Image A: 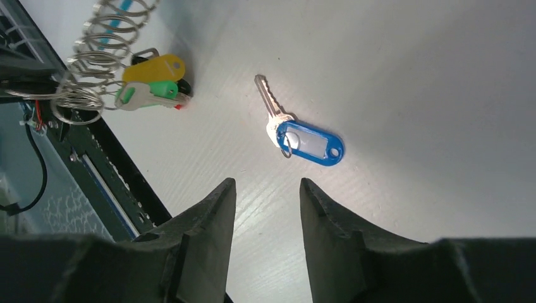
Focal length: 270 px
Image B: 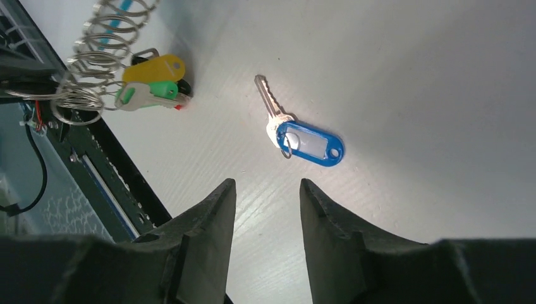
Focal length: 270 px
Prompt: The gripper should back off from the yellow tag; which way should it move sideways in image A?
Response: right

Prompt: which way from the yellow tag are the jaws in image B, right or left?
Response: right

